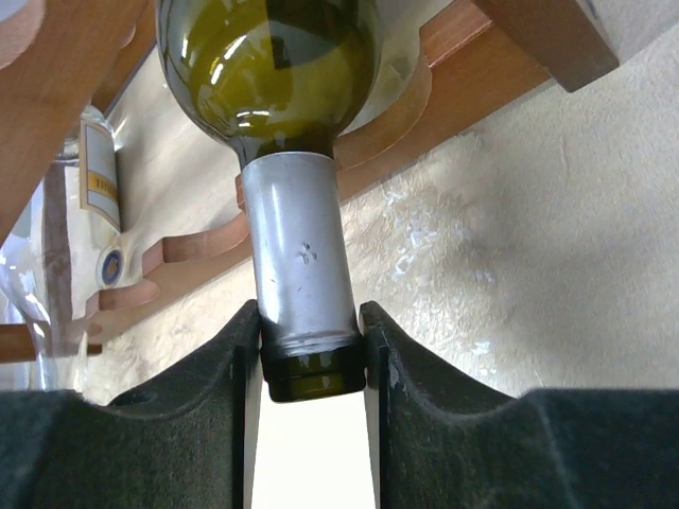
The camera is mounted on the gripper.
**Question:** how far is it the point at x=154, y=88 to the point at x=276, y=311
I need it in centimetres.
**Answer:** about 30.2 cm

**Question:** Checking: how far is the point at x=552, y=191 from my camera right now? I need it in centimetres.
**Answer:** about 14.7 cm

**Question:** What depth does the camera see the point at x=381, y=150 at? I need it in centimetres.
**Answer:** about 16.9 cm

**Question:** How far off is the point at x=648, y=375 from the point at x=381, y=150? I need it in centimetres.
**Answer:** about 10.7 cm

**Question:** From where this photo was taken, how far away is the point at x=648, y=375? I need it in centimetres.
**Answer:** about 12.6 cm

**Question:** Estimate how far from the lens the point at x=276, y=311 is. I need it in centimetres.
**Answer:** about 12.3 cm

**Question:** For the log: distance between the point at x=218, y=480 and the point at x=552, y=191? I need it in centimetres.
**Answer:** about 12.6 cm

